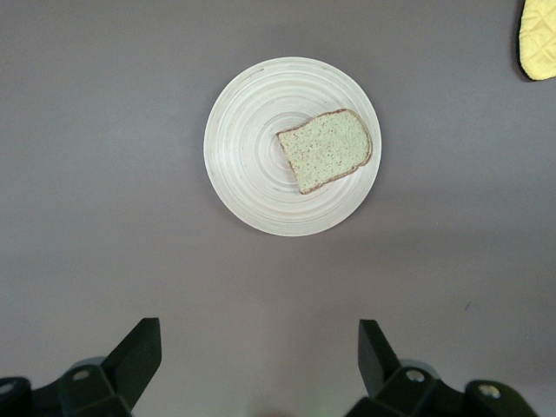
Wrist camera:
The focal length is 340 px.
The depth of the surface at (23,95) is 60.4 centimetres.
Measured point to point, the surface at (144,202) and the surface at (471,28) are 65.8 centimetres apart.
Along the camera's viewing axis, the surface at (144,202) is 63.2 centimetres out.
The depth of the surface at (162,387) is 69.1 centimetres.
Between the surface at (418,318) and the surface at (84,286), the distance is 65.9 centimetres.
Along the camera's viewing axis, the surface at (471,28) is 57.3 centimetres out.
